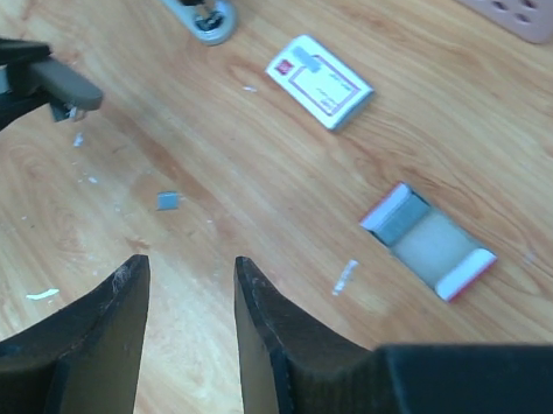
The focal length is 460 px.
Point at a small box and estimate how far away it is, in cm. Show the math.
Position in the image: (421, 237)
Endpoints: (383, 200), (473, 281)
Span in the image = sqrt((473 - 383)^2 + (281 - 200)^2) = 121 px
Physical span ≈ 6.9 cm
Depth = focal length * physical span / span in the image = 460 * 6.9 / 121 = 26.2 cm
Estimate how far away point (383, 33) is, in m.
0.316
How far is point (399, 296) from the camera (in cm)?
28.2
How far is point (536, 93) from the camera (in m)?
0.274
